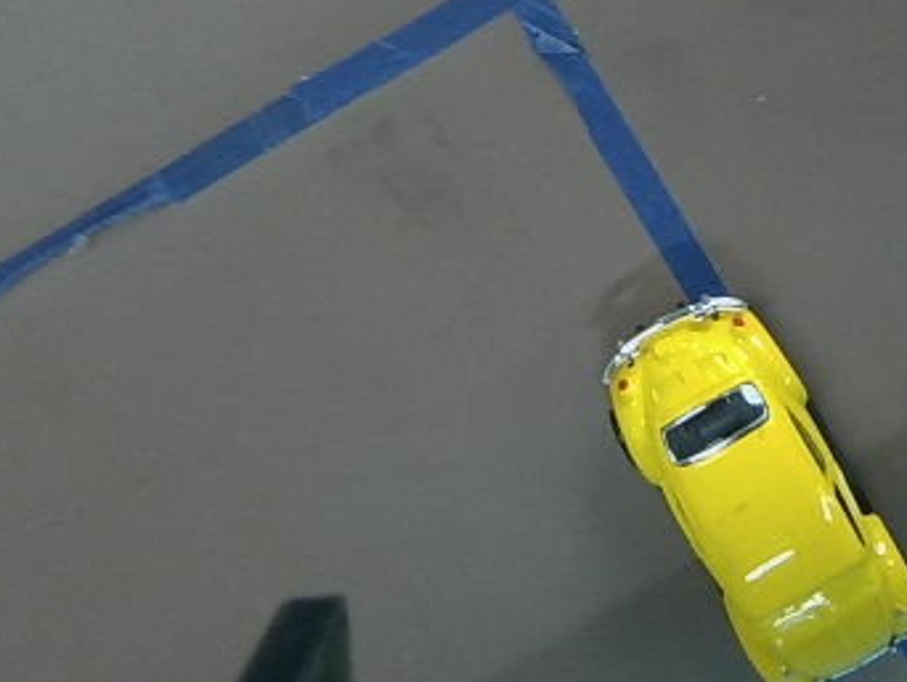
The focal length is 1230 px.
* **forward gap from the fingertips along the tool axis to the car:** 13.8 cm.
